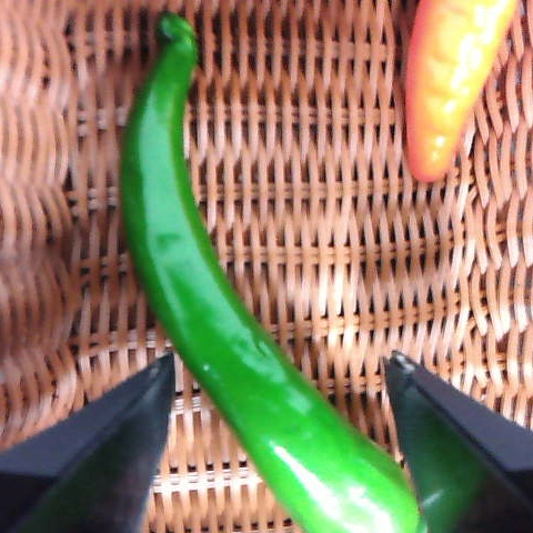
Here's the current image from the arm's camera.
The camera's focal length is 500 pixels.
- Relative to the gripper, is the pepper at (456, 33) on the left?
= no
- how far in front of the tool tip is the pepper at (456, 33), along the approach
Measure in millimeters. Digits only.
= 49
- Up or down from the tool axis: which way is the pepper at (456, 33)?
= up
